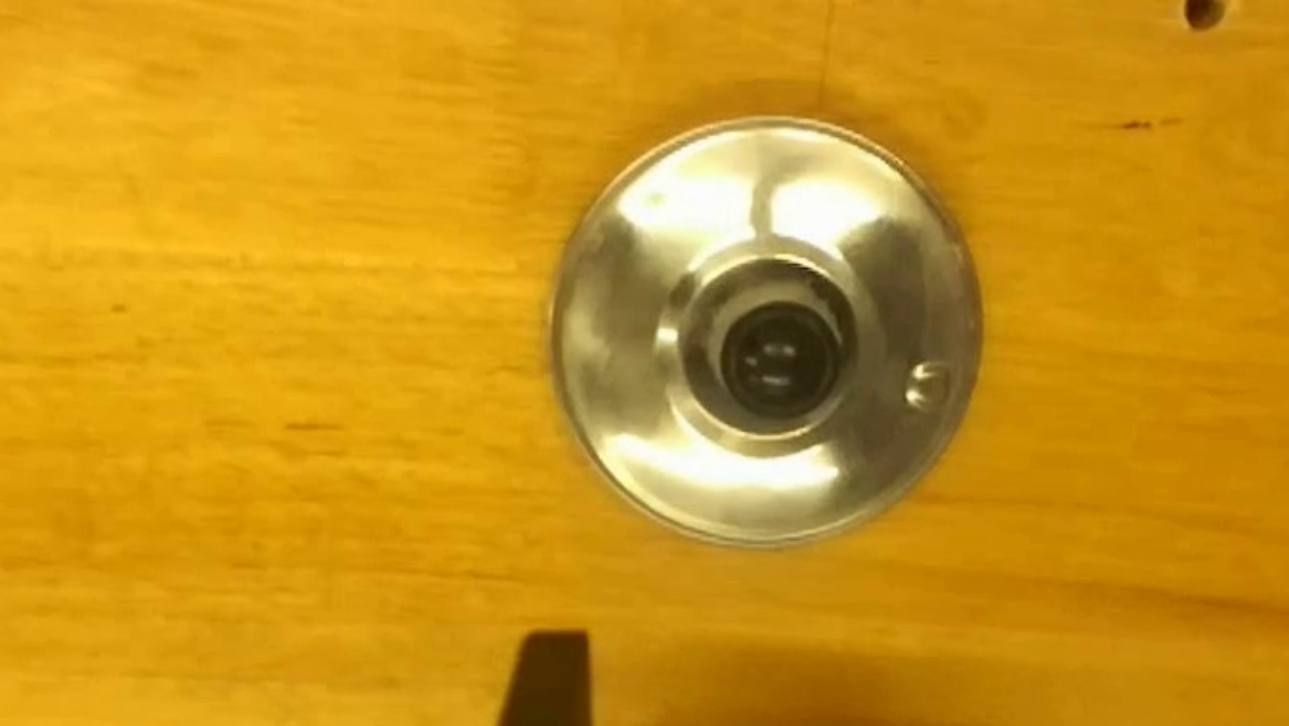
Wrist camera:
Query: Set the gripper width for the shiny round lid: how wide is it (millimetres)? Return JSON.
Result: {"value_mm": 93}
